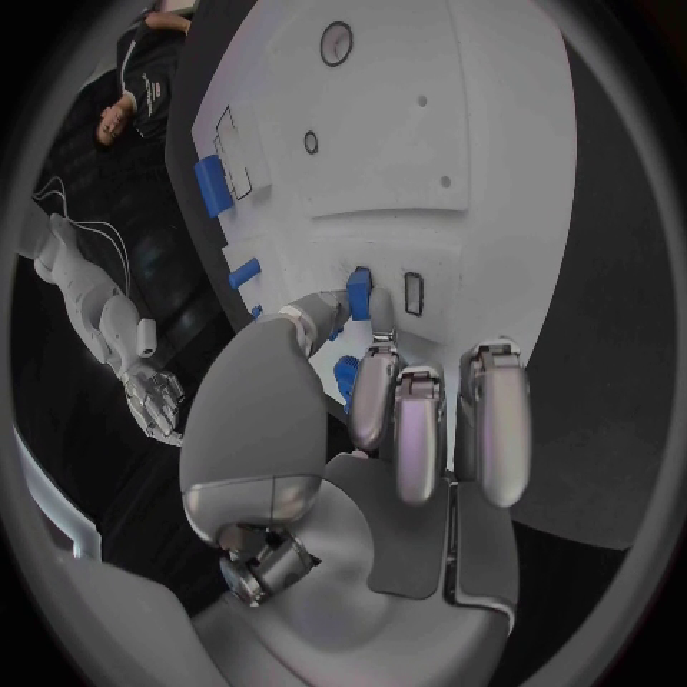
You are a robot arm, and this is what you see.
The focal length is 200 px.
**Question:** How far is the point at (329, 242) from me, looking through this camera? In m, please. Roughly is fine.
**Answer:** Approximately 0.13 m.

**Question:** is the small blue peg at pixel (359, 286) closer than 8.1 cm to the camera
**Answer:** nope

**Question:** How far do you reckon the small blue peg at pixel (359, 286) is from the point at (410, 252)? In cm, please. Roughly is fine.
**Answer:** I get 3 cm.

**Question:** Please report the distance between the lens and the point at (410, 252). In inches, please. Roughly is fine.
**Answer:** About 4 in.

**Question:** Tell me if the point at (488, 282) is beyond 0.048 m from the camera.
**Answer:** yep

